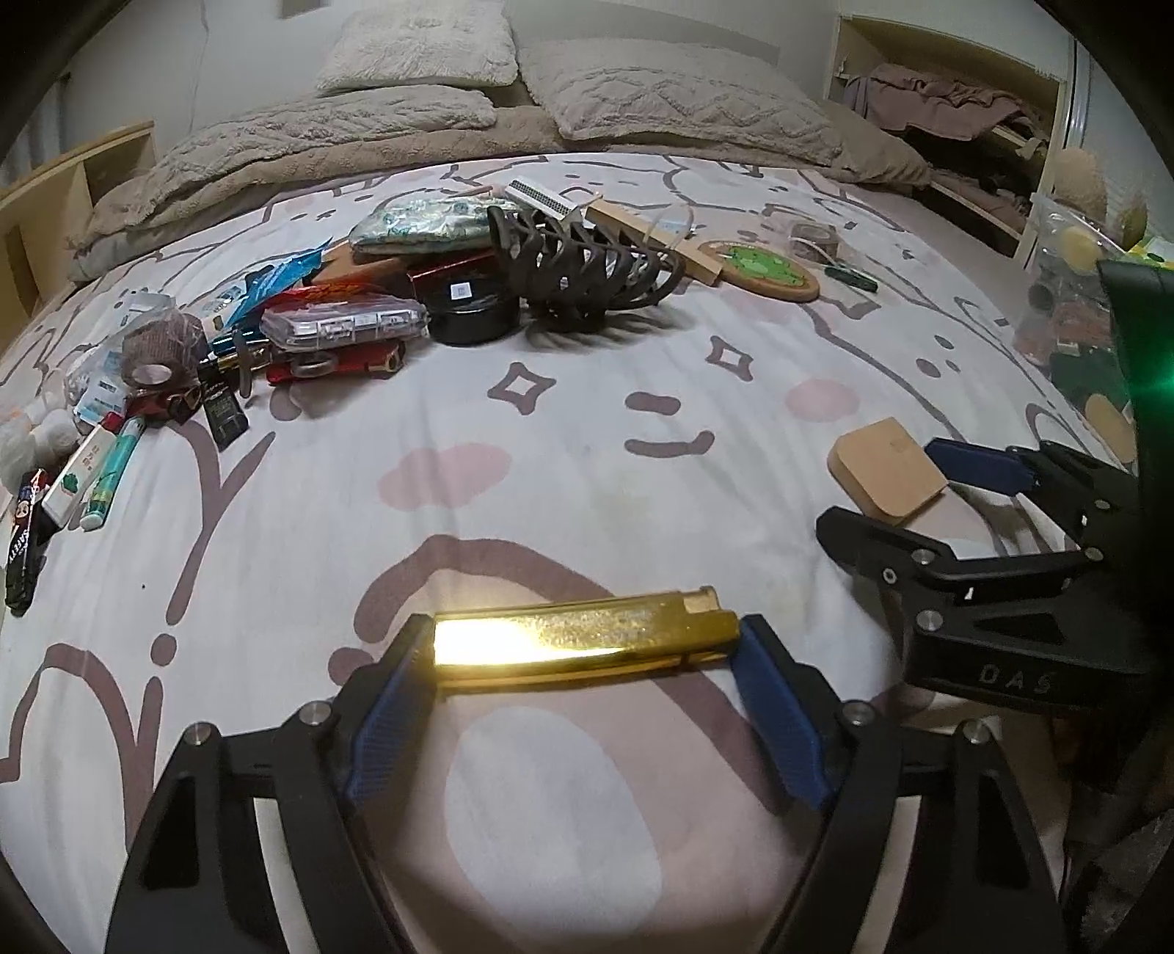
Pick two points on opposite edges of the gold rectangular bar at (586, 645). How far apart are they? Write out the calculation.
Real size ≈ 2.0 cm
Edges: (582, 601), (590, 679)
Apparent size = sqrt((590 - 582)^2 + (679 - 601)^2) = 78 px
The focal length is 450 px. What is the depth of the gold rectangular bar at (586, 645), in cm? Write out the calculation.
Depth = focal length * real size / apparent size = 450 * 2.0 / 78 = 11.5 cm
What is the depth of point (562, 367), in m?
0.187
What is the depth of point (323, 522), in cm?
13.2
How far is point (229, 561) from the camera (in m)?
0.120
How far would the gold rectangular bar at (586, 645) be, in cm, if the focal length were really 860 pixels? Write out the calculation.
Depth = focal length * real size / apparent size = 860 * 2.0 / 78 = 22.1 cm
